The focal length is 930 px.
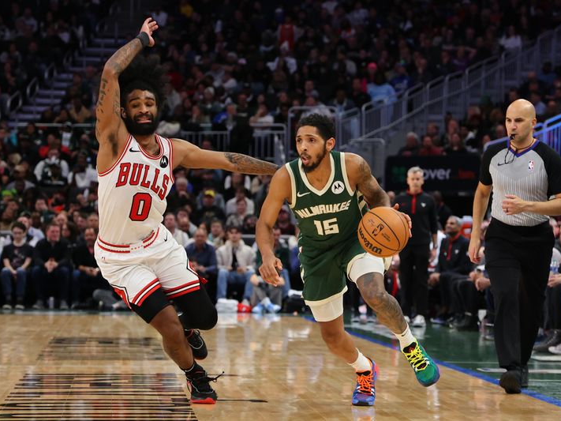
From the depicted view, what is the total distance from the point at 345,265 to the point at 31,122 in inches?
586

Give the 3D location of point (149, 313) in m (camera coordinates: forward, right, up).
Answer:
(5.82, -0.82, -0.64)

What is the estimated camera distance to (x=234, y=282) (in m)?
15.0

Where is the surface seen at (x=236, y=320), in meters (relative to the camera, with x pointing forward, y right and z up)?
(13.03, -0.62, -1.54)

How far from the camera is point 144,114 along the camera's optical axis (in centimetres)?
598

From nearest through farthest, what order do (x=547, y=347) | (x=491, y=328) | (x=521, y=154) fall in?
1. (x=521, y=154)
2. (x=547, y=347)
3. (x=491, y=328)

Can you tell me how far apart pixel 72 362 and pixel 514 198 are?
13.3 ft

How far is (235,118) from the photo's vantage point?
1921 centimetres

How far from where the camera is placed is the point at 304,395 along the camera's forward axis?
6.49 m

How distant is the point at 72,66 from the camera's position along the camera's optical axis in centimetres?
2456

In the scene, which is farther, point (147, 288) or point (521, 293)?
point (521, 293)

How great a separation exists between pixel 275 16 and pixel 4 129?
8208 millimetres

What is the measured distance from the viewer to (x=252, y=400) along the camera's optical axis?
20.5ft

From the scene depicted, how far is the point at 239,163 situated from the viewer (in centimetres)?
635

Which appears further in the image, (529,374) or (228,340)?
(228,340)

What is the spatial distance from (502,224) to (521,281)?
1.50ft

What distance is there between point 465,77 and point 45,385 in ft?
49.8

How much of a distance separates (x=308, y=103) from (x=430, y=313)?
705 cm

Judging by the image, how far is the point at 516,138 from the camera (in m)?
6.94

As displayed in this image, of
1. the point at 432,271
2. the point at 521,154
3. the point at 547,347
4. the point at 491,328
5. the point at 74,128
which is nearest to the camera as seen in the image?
the point at 521,154

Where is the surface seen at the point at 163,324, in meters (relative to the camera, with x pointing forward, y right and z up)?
(5.83, -0.73, -0.71)

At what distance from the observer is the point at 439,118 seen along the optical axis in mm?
19894

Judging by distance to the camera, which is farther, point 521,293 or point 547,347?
point 547,347
